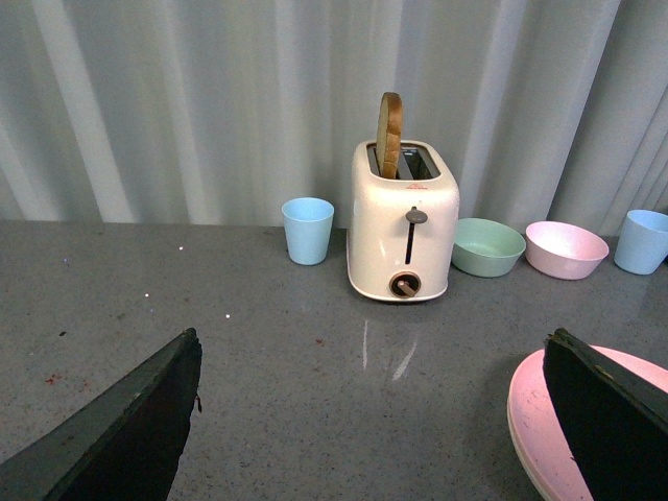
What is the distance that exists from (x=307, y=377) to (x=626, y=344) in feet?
1.29

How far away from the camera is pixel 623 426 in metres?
0.08

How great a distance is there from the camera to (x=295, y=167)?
2.216 ft

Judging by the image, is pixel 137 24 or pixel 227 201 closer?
pixel 137 24

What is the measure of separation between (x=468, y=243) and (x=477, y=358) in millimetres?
269

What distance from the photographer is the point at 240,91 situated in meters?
0.65

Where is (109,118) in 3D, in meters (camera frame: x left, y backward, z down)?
(0.347, -0.640, -0.214)

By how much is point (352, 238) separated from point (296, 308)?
0.12 meters

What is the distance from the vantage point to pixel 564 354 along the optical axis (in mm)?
91

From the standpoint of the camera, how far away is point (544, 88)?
61.9 cm

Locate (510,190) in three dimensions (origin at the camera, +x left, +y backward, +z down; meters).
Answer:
(-0.309, -0.722, -0.115)

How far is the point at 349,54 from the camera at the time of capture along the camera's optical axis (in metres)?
0.62

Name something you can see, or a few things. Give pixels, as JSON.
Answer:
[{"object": "pink plate", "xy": [538, 423]}]

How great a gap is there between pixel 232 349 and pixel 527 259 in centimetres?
47.4

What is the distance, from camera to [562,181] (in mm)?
723

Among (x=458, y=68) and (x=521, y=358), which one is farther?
(x=458, y=68)

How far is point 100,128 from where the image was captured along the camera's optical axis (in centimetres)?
63.8

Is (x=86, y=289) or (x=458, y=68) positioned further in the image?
(x=458, y=68)
